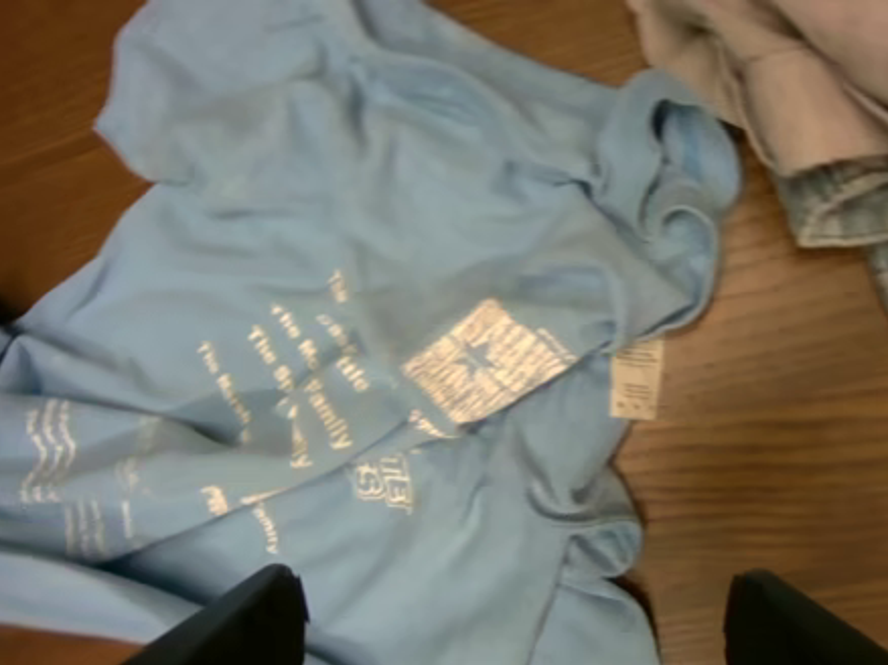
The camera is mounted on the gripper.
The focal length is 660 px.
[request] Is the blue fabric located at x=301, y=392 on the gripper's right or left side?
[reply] The blue fabric located at x=301, y=392? left.
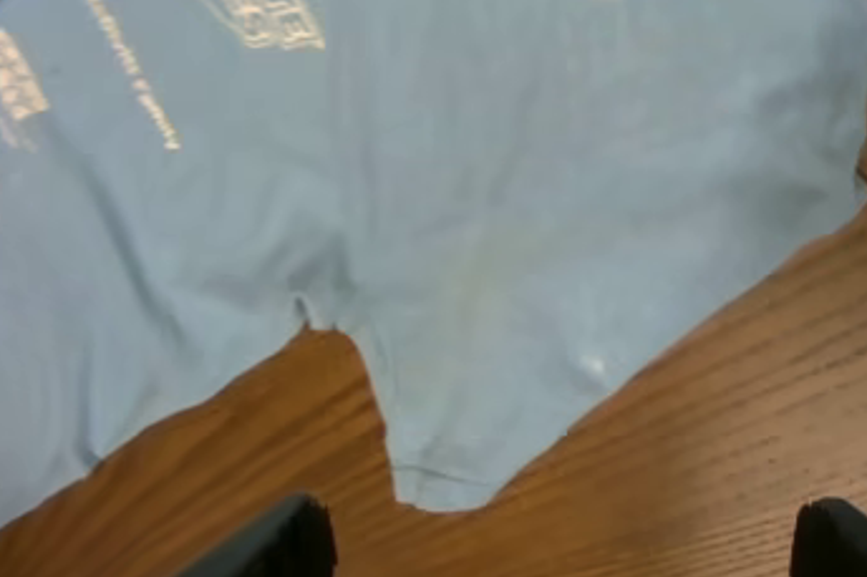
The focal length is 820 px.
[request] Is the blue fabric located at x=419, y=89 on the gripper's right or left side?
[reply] The blue fabric located at x=419, y=89? left.
